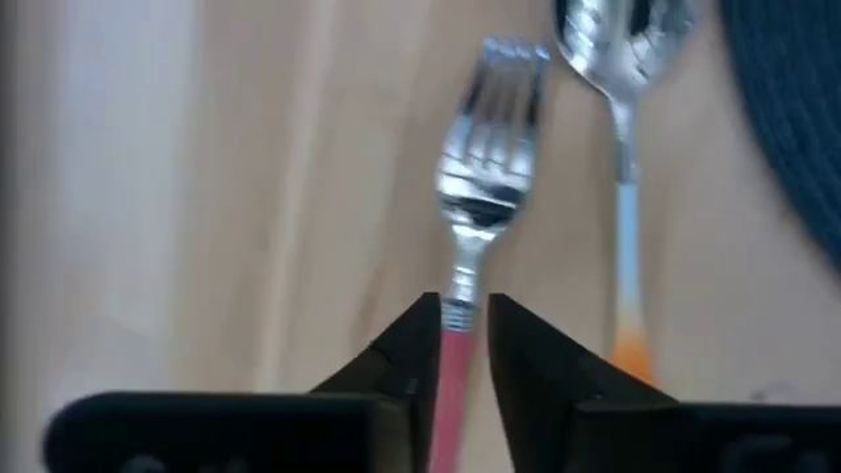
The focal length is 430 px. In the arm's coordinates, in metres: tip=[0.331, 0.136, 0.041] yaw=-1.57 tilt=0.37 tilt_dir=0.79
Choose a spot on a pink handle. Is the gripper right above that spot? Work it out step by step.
Pink handle: at (456, 340)
Going straight down, the gripper lands at: (489, 277)
Error right in the picture ≈ -0.011 m
Error up in the picture ≈ -0.023 m
Picture right, in the arm's axes = (cos(yaw), sin(yaw)) = (cos(-1.57), sin(-1.57)) = (0.001, -1.000)
Picture up, in the arm's axes = (-sin(yaw), cos(yaw)) = (1.000, 0.001)
Move = error right × picture right + error up × picture up = -0.011 × (0.001, -1.000) + (-0.023) × (1.000, 0.001) = (-0.023, 0.011) m
Goal = tip + move = (0.331, 0.136) + (-0.023, 0.011) = (0.308, 0.147) m
Distance to move = √((-0.023)² + 0.011²) = 0.025 m
Lined up (within 0.02 m)? 0.025 ≥ 0.02, so no
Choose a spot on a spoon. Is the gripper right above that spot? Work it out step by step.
Spoon: at (620, 57)
Going straight down, the gripper lands at: (489, 277)
Error right in the picture ≈ 0.043 m
Error up in the picture ≈ 0.076 m
Picture right, in the arm's axes = (cos(yaw), sin(yaw)) = (cos(-1.57), sin(-1.57)) = (0.001, -1.000)
Picture up, in the arm's axes = (-sin(yaw), cos(yaw)) = (1.000, 0.001)
Move = error right × picture right + error up × picture up = 0.043 × (0.001, -1.000) + 0.076 × (1.000, 0.001) = (0.076, -0.043) m
Goal = tip + move = (0.331, 0.136) + (0.076, -0.043) = (0.407, 0.093) m
Distance to move = √(0.076² + (-0.043)²) = 0.087 m
Lined up (within 0.02 m)? 0.087 ≥ 0.02, so no
